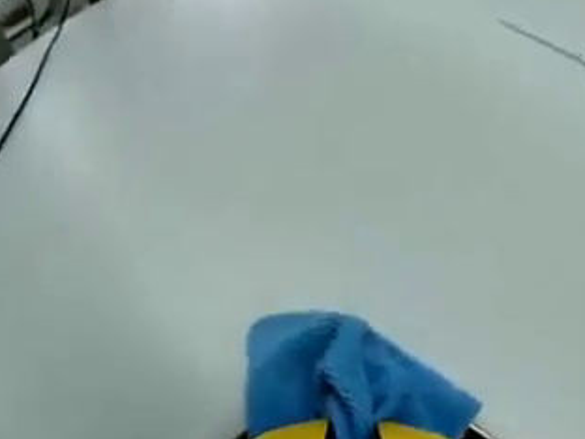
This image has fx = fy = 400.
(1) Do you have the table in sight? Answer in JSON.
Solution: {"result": true}
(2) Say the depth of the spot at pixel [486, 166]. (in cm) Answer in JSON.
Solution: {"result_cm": 20}
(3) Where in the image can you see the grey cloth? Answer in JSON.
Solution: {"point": null}
